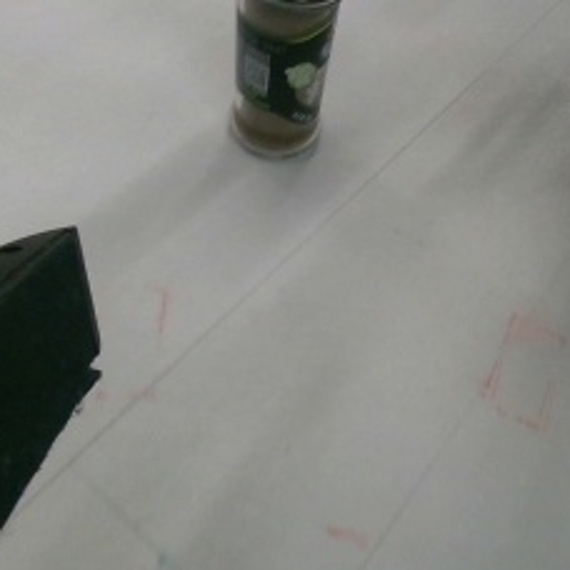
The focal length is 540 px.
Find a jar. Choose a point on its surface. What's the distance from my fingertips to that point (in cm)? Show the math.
Where the fingertips would meet: at (356, 276), depth ≈ 10.8 cm
Jar: at (286, 86), depth ≈ 20.9 cm
Ahead = object depth - fingertip depth = 20.9 - 10.8 = 10.1 cm
Right of the fingertips ≈ -2.3 cm
Down from the fingertips ≈ -7.8 cm
Distance = √(ahead² + right² + down²) = √(10.1² + (-2.3)² + (-7.8)²) = 13.0 cm
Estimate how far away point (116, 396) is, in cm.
18.4
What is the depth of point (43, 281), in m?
0.075
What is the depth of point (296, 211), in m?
0.233
